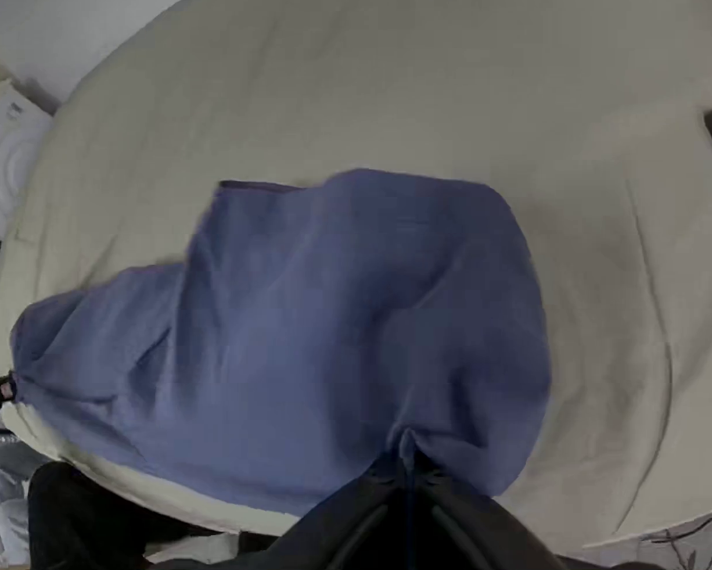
far object pixel (680, 301) vs pixel (532, 52) = Pixel (532, 52).
far object pixel (557, 385) vs pixel (172, 119) = Pixel (172, 119).
far object pixel (673, 217) vs pixel (246, 174) = Pixel (246, 174).
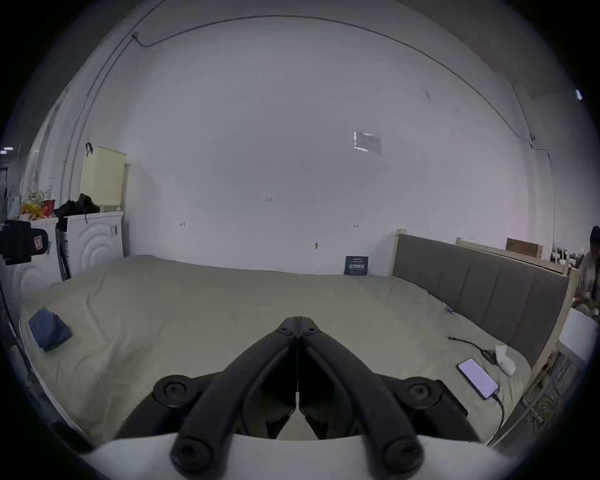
far object pixel (352, 132) vs pixel (397, 350) = Pixel (352, 132).
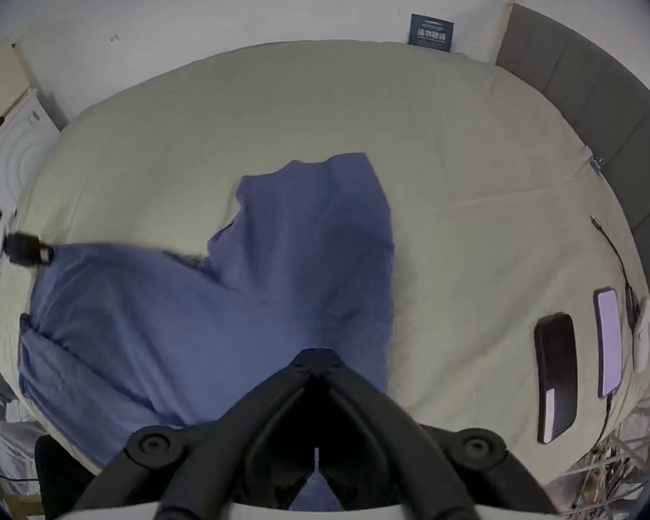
far object pixel (486, 177) vs pixel (500, 351) = Pixel (486, 177).
